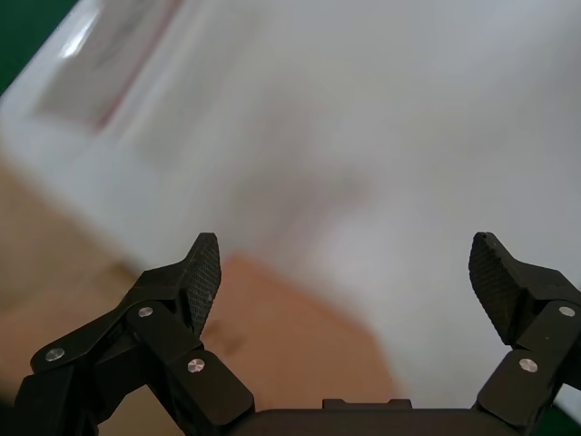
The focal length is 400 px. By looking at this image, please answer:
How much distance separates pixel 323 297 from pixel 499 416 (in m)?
0.363

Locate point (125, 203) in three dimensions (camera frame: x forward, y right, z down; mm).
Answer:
(402, -163, -15)

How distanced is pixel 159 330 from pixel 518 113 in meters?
0.441

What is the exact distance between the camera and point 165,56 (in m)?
0.389

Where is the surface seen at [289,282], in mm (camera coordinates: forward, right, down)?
(419, -1, 69)

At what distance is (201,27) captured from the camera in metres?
0.388

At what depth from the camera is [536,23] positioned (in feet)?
1.321

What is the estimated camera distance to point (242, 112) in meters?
0.399

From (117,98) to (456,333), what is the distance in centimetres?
43.4

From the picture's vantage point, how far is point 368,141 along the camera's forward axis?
1.342 ft

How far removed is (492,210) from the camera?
0.420 meters

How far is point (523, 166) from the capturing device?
41.7 cm

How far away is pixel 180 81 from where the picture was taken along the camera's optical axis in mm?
392

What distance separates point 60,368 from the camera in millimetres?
91

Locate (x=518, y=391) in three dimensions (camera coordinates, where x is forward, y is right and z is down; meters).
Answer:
(0.074, 0.045, 0.034)

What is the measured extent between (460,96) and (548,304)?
0.358m

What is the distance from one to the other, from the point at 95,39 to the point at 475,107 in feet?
1.261

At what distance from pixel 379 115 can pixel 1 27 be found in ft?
1.477
